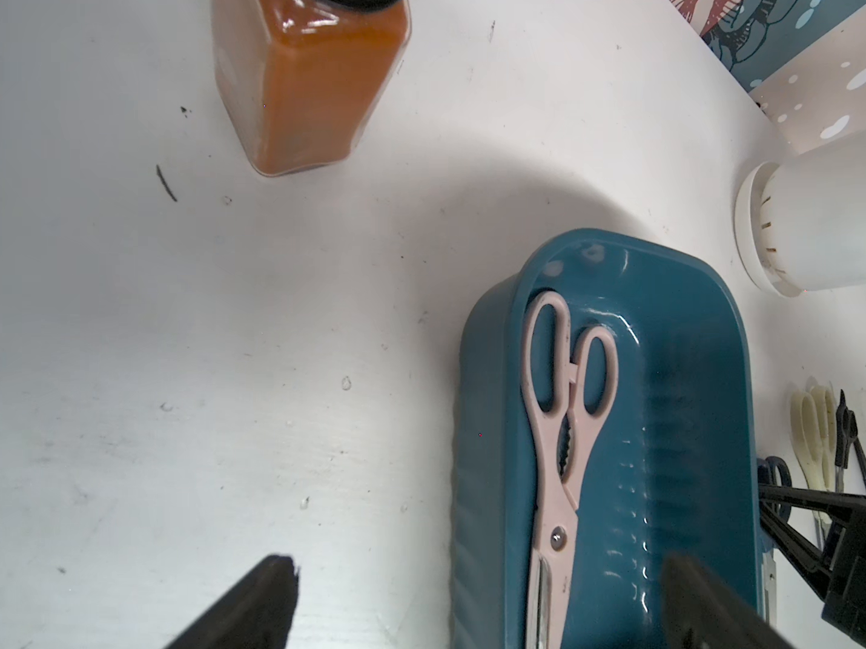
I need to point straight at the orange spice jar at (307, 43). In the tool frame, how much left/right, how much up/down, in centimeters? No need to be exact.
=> 4 cm to the left and 10 cm up
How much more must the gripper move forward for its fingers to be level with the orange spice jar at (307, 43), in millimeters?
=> 62 mm
